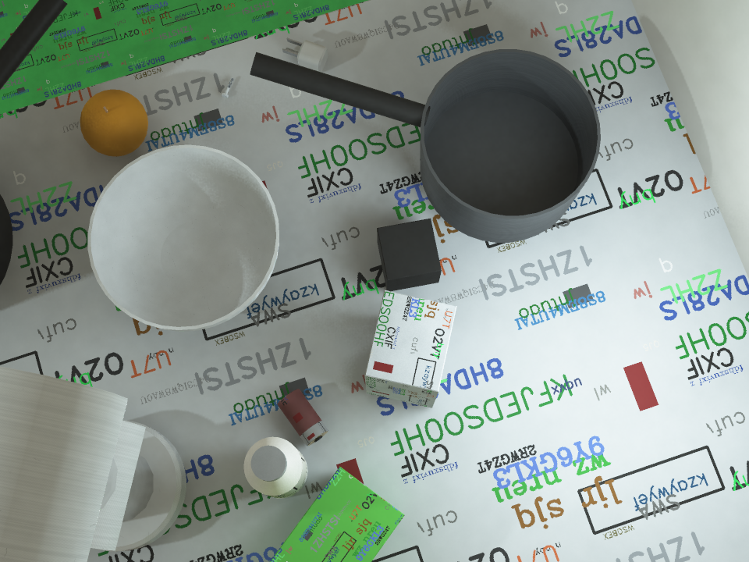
<question>Tell me how wide the box located at (409, 349) is. (Unit: centimeters) Answer in JSON.</question>
<answer>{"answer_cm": 6.6}</answer>
<question>The pot located at (484, 137) and the box located at (409, 349): which one is nearer to the camera? Answer in JSON.</question>
<answer>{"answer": "box"}</answer>
